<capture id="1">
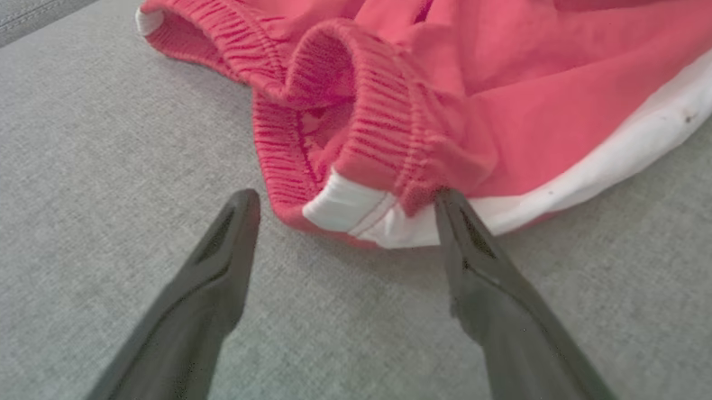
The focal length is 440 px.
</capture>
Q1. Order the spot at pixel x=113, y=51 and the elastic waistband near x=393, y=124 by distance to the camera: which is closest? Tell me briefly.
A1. Going with the elastic waistband near x=393, y=124.

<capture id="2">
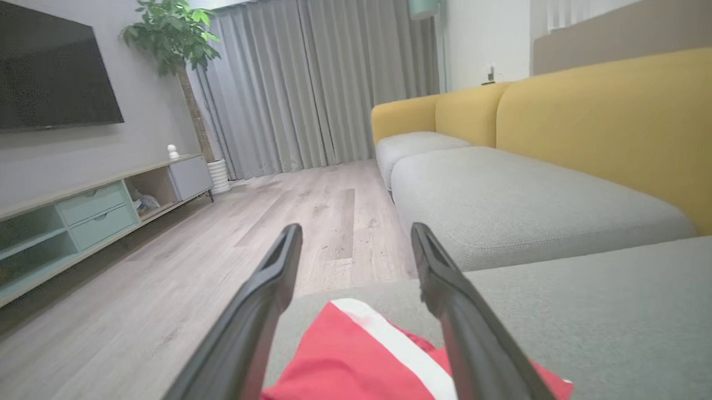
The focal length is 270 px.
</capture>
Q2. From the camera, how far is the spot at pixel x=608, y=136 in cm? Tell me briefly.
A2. Its depth is about 80.4 cm.

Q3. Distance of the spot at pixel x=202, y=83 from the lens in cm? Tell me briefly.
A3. About 329.2 cm from the camera.

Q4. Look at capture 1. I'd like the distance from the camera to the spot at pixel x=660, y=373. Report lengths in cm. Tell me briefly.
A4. Around 12.1 cm.

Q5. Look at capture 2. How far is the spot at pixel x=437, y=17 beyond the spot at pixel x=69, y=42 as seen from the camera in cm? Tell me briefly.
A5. Approximately 137.4 cm.

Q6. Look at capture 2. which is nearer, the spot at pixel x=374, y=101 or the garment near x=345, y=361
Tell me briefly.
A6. Closer: the garment near x=345, y=361

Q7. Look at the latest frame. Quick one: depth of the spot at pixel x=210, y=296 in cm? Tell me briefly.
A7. 116.2 cm.

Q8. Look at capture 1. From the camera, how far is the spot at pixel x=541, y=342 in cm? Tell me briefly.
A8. It's about 7.0 cm away.

